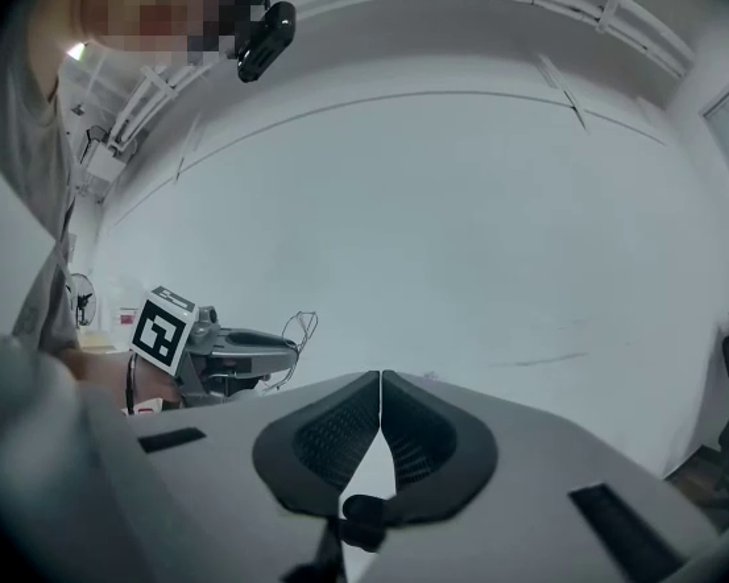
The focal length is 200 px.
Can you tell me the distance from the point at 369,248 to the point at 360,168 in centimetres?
29.9

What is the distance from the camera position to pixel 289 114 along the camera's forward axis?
0.715 metres

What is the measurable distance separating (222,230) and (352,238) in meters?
0.615

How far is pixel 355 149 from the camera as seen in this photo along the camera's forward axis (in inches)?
24.78

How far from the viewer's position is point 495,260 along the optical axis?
0.504 m

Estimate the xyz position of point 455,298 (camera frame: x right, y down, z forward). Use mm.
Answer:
(258, 23, 531)

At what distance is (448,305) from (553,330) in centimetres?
34.3

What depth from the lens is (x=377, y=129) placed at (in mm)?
614

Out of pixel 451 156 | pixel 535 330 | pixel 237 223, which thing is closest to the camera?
pixel 535 330

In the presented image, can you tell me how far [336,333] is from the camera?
0.616 metres

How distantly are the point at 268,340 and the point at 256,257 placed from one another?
55.2 centimetres

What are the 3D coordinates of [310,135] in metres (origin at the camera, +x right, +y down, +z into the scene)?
(-0.237, -0.638, 0.679)

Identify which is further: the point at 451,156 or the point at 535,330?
the point at 451,156

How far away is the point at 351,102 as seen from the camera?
0.644 metres

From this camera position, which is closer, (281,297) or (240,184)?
(281,297)

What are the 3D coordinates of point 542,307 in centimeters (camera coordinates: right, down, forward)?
(52.1, 5.7, 45.8)

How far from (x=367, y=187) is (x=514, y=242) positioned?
1.644ft

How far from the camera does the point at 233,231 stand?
0.742 meters

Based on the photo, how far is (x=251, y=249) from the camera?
0.713 metres

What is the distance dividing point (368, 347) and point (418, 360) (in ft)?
0.500

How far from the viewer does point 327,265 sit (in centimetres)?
63.1

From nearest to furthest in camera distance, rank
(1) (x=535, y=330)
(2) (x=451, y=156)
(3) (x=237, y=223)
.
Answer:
(1) (x=535, y=330), (2) (x=451, y=156), (3) (x=237, y=223)
